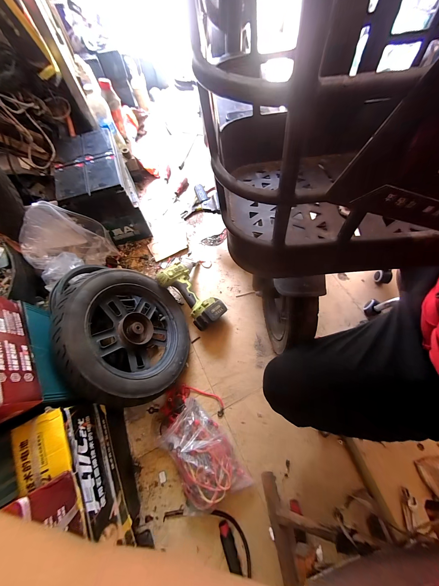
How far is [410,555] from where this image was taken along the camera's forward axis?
0.328 meters

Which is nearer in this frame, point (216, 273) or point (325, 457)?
point (325, 457)

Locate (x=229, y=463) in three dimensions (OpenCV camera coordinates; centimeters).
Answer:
(2.8, 45.3, 55.3)

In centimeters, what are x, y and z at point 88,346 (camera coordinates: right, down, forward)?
(-29.0, 11.8, 46.0)

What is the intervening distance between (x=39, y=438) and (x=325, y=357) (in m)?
0.517

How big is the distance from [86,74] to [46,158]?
43.9 cm

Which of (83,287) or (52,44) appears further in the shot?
(52,44)

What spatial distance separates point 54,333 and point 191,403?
392 mm

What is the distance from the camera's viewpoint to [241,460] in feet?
1.891

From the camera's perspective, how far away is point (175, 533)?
1.723 feet

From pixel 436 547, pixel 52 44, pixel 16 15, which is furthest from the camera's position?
pixel 52 44

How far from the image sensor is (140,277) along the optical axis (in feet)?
2.098

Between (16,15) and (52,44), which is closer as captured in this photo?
(16,15)

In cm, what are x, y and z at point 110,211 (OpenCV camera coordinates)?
(-37.4, -28.1, 71.6)

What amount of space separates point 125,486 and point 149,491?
6.5 cm

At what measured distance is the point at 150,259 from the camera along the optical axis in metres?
0.845

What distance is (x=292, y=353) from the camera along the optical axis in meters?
0.403

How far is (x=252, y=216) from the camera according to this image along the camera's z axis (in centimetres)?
26.4

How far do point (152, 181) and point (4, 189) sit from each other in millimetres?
564

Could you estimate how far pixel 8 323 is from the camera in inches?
14.37

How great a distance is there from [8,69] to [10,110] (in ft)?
0.302

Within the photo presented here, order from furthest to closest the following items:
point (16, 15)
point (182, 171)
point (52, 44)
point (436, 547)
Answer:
point (182, 171) > point (52, 44) > point (16, 15) > point (436, 547)

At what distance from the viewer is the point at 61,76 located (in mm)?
652
